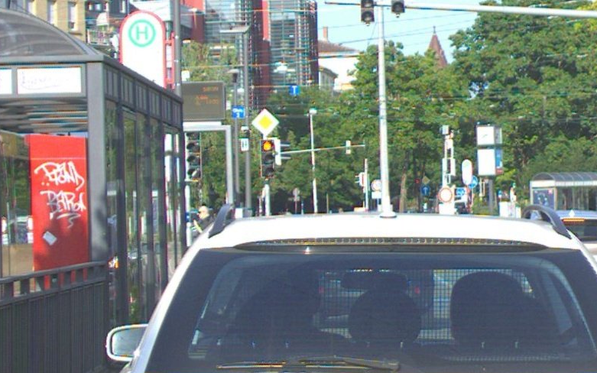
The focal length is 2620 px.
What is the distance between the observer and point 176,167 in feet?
82.9

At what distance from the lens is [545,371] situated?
7.45 meters

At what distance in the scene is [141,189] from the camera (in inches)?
882

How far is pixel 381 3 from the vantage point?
5148cm
